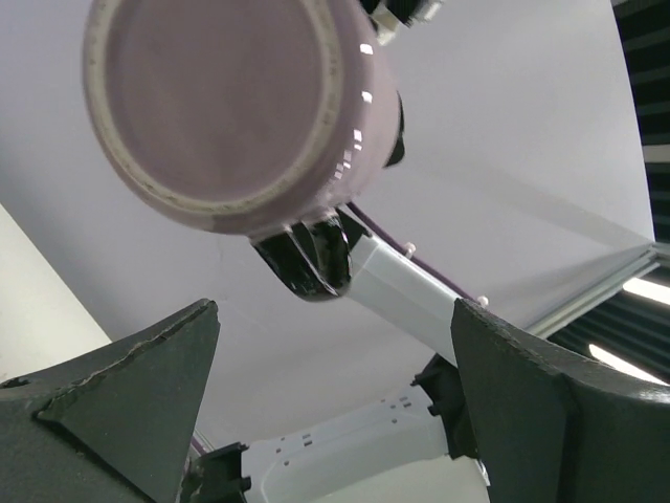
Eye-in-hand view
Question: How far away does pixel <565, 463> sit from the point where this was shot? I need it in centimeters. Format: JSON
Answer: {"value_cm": 7.4}

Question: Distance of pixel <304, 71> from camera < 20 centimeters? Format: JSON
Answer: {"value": true}

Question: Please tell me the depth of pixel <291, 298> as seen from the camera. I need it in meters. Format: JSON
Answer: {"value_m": 0.663}

